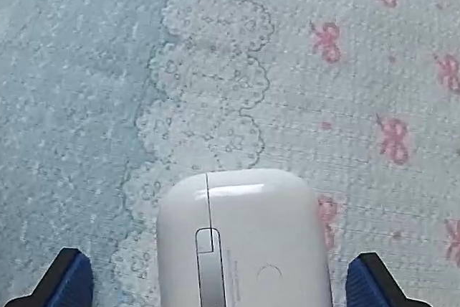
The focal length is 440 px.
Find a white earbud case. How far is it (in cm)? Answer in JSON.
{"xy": [257, 280], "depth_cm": 10.3}
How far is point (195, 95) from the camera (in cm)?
13.2
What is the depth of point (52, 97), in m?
0.130
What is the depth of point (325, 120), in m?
0.131
